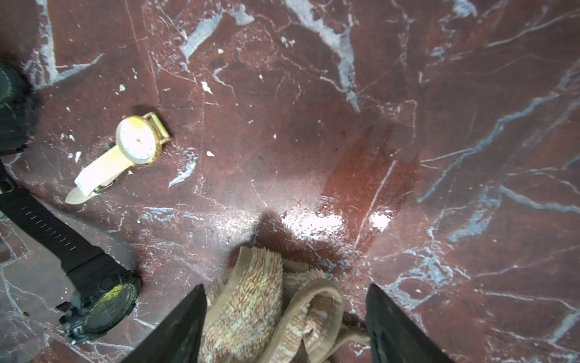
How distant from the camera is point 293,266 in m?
0.148

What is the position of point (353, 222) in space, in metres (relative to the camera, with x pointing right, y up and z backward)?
(0.046, -0.027, -0.136)

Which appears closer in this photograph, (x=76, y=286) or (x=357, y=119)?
(x=357, y=119)

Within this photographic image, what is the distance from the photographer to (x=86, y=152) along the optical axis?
0.552ft

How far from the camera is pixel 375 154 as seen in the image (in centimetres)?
12.0

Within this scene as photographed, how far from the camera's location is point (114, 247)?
197mm

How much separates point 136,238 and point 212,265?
7.7 centimetres

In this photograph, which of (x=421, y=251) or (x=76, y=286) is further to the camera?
(x=76, y=286)

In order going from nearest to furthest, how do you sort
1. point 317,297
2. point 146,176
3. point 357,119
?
point 357,119 → point 317,297 → point 146,176

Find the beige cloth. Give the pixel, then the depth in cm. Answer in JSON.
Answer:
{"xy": [250, 283], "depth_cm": 12.4}

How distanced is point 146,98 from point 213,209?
0.086 metres

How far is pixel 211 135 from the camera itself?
139 millimetres

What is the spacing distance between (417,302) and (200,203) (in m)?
0.172

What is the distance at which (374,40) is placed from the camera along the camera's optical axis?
0.104 metres

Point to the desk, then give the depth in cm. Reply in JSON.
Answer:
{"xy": [313, 126], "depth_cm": 12.3}

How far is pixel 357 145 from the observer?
12.1 cm

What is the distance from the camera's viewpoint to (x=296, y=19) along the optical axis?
0.356ft

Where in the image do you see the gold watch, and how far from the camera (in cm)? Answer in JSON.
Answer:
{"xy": [137, 141], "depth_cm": 13.9}

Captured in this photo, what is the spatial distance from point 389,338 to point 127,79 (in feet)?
0.654

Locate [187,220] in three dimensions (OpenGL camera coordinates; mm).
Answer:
(-80, -32, -166)
